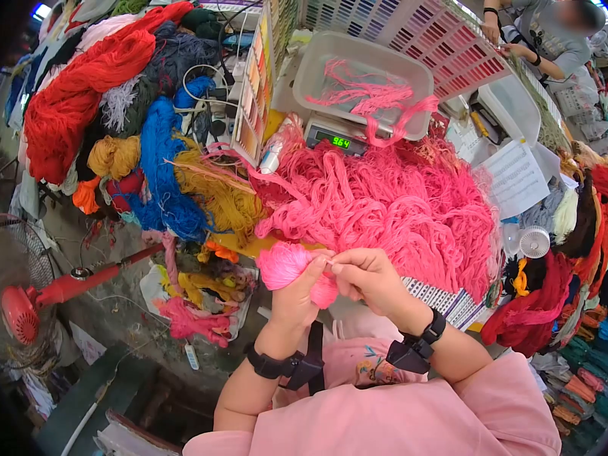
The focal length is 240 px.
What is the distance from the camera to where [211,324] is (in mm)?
1115

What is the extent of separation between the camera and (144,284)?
1053 mm

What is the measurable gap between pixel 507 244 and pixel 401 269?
482 mm

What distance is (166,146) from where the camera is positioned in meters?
0.43

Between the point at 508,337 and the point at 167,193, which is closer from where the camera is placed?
the point at 167,193

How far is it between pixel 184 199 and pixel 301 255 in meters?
0.34

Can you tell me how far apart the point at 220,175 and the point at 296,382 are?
0.42 metres

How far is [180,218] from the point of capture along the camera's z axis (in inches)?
18.81

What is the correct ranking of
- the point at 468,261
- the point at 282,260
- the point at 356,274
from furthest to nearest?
1. the point at 468,261
2. the point at 282,260
3. the point at 356,274

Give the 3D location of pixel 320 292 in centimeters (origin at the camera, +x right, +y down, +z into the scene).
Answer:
(2.0, 8.2, 29.2)

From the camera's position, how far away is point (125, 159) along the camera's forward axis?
384 mm

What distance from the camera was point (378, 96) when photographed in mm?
446

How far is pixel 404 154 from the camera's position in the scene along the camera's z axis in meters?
0.50

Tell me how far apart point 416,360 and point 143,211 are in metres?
0.63

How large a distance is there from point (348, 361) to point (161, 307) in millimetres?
1211

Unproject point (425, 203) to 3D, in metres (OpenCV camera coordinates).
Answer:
(0.260, -0.054, 0.455)

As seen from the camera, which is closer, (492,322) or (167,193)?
(167,193)

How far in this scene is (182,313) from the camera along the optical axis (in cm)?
106.5

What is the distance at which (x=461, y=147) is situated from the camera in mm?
549

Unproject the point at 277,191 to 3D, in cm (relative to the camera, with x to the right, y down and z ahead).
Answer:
(-6.0, -8.1, 52.2)

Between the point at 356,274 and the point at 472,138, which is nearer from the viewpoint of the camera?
the point at 356,274

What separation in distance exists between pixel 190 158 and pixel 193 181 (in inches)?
2.00

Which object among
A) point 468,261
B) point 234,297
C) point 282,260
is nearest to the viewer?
point 282,260
